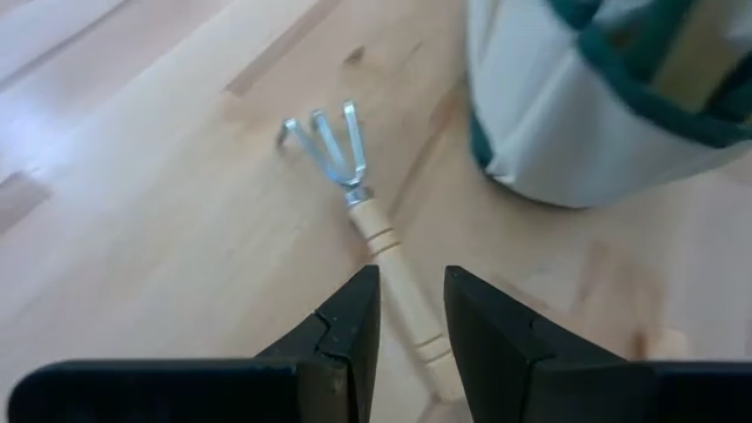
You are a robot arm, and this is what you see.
What offset, measured in the gripper's frame, separates the fingertips from the wooden handle at pixel (429, 341)? That's 0.4 in to the right, 1.9 in down and 1.3 in forward.
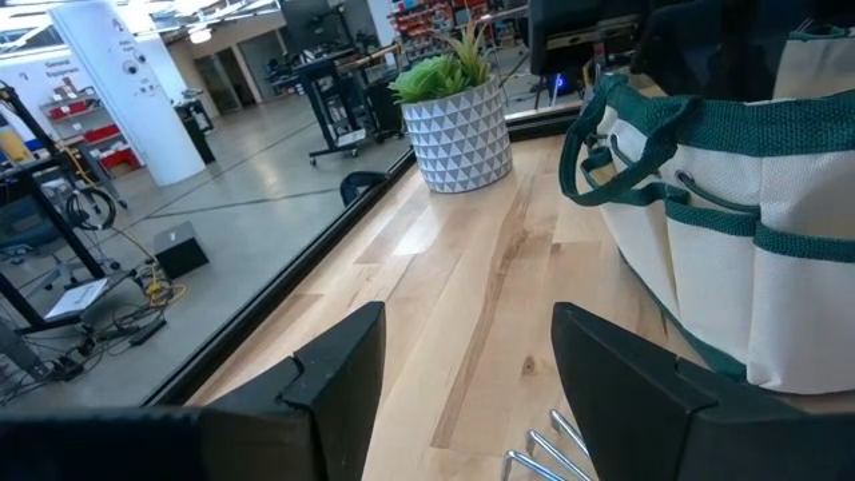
What offset, measured in the gripper's frame, separates the fingertips from the bag at pixel (723, 198)? That's 4.4 in to the right, 0.5 in up and 3.1 in forward.
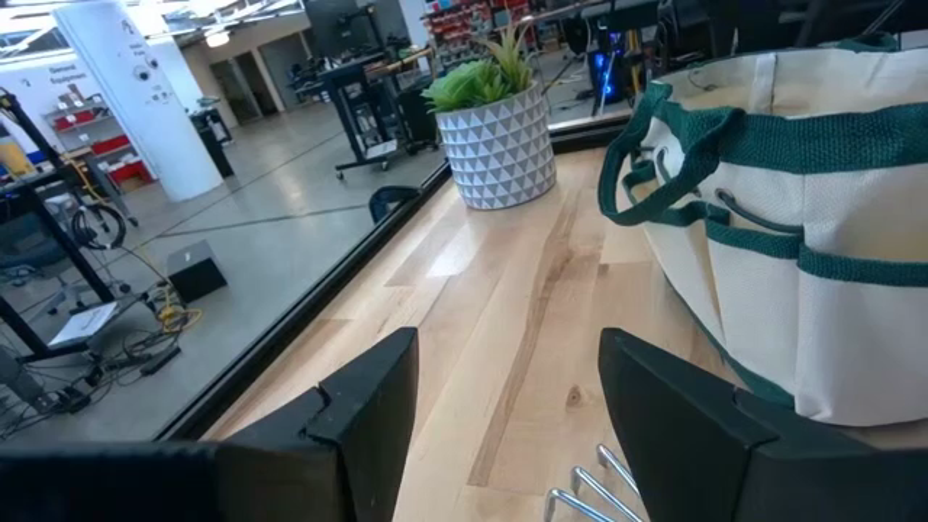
What offset, measured in the gripper's frame, separates the fingertips from the bag at pixel (772, 142)? That's 4.0 in to the right, 1.5 in up and 3.2 in forward.
